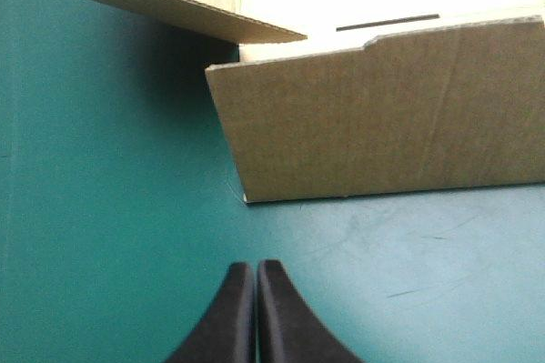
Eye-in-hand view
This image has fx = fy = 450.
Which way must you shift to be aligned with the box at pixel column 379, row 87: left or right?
right
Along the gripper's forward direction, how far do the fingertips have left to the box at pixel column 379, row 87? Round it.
7 cm
